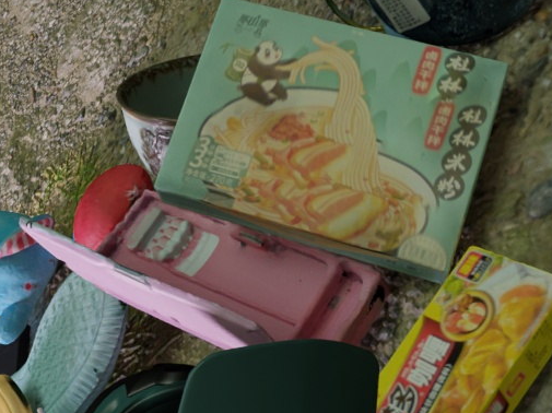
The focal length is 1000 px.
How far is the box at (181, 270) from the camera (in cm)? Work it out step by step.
Edge pixels: (20, 221), (363, 338)
True size ≈ 24.7 cm
Size in the image = sqrt((363 - 20)^2 + (338 - 221)^2) = 362 px
Distance = focal length * true size / size in the image = 1000 * 24.7 / 362 = 68.2 cm
